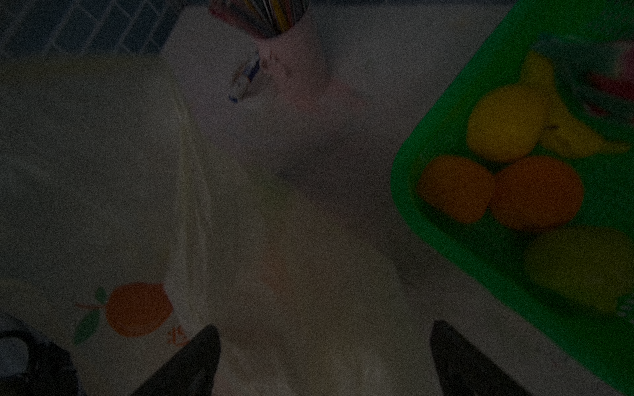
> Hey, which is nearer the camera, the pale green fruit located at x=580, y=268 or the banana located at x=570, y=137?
pale green fruit
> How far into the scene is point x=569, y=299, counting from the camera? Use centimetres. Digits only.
20.4
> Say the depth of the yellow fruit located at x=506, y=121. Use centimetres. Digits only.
22.5
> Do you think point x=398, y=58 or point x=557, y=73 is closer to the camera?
point x=557, y=73
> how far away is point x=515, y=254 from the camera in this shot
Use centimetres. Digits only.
25.0
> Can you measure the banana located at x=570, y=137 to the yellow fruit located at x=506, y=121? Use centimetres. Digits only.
8.7
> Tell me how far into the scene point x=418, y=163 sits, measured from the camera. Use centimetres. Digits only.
23.3
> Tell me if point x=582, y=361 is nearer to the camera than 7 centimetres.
No.
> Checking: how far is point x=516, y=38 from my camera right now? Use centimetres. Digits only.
23.2
